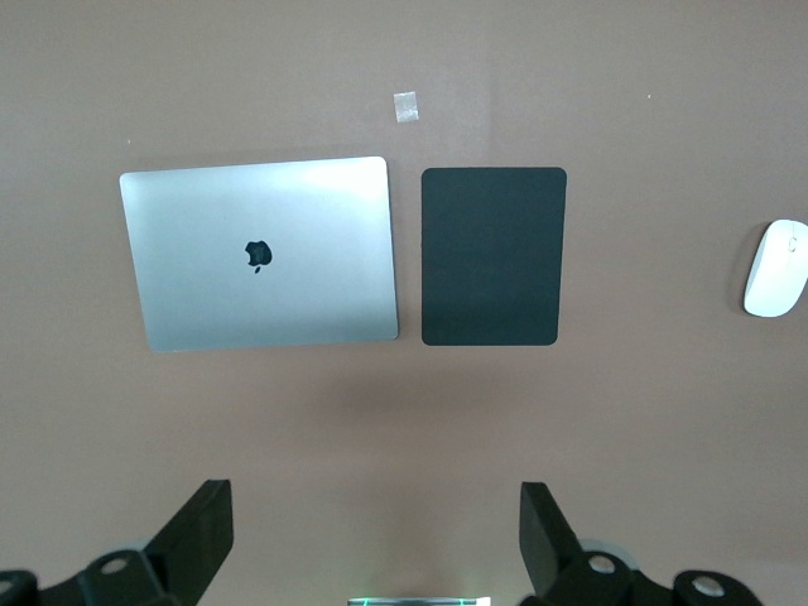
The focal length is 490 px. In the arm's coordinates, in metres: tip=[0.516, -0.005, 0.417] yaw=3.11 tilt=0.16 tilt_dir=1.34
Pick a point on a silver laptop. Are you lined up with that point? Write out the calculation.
Silver laptop: pixel (256, 255)
Going straight down, the gripper lands at: (410, 275)
Offset right in the picture ≈ -0.175 m
Offset up in the picture ≈ 0.026 m
Picture right, in the arm's axes = (cos(yaw), sin(yaw)) = (cos(3.11), sin(3.11)) = (-1.000, 0.032)
Picture up, in the arm's axes = (-sin(yaw), cos(yaw)) = (-0.032, -1.000)
Move = offset right × picture right + offset up × picture up = -0.175 × (-1.000, 0.032) + 0.026 × (-0.032, -1.000) = (0.174, -0.032) m
Goal = tip + move = (0.516, -0.005) + (0.174, -0.032) = (0.690, -0.037) m
Length of the move = √(0.174² + (-0.032)²) = 0.177 m
Lined up (within 0.02 m)? 0.177 ≥ 0.02, so no
